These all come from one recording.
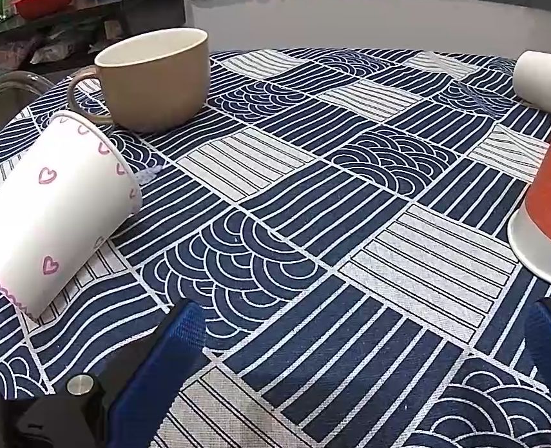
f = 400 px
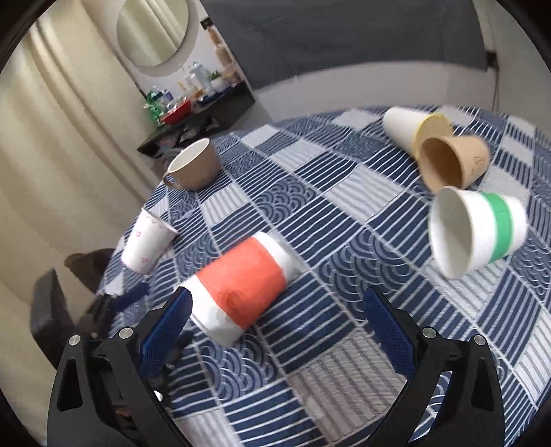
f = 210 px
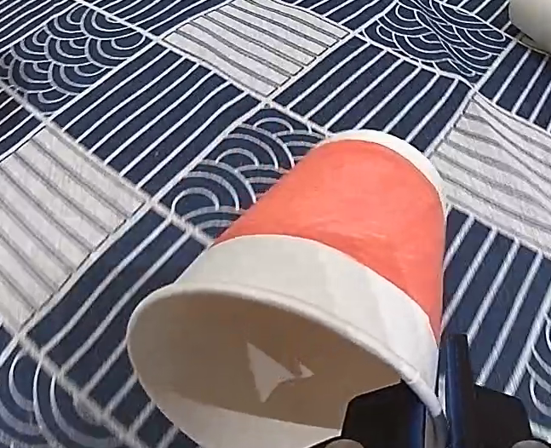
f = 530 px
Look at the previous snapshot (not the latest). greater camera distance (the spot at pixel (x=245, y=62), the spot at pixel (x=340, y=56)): the spot at pixel (x=245, y=62)
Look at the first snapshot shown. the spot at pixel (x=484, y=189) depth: 23.3 cm
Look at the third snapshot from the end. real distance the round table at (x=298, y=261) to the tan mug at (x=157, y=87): 17.7 cm
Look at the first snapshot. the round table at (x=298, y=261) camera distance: 20.3 cm
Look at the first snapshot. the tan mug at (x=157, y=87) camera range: 28.2 cm
